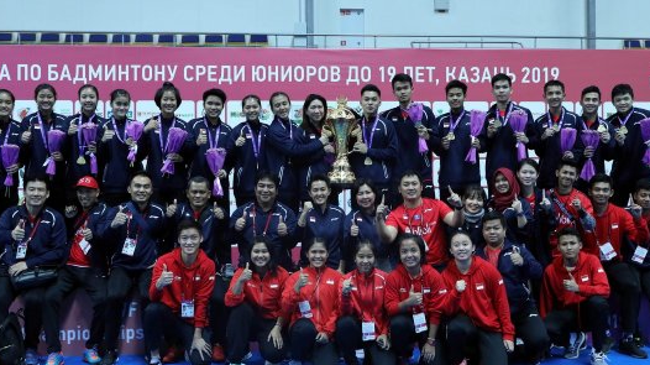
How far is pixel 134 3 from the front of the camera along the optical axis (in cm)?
1229

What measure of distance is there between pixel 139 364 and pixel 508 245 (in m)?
3.30

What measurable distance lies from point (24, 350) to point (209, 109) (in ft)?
8.53

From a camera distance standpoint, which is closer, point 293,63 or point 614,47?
point 293,63

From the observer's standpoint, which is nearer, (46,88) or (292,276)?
(292,276)

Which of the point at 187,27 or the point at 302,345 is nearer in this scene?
the point at 302,345

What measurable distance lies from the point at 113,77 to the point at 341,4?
629cm

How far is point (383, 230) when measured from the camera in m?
4.92

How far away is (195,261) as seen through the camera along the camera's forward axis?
492 cm

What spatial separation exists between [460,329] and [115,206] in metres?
3.31

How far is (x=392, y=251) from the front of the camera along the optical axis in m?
5.14

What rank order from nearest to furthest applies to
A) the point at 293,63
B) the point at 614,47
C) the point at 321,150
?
the point at 321,150
the point at 293,63
the point at 614,47

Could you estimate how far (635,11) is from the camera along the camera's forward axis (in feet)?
42.0

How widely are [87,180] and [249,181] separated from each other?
144 centimetres

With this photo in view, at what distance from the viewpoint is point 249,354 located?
16.6 ft

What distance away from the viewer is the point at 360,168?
5.56m

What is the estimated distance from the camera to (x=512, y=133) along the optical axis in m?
5.68

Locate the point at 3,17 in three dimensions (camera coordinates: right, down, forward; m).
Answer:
(-6.51, -3.33, 12.18)

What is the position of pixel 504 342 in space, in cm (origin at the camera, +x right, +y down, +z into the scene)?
(142, 126, 452)

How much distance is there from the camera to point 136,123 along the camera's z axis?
18.1ft

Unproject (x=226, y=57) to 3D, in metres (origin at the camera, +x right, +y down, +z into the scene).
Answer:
(-1.30, -1.65, 7.81)

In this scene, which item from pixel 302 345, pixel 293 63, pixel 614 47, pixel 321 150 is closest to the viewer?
pixel 302 345

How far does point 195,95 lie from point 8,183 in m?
2.73
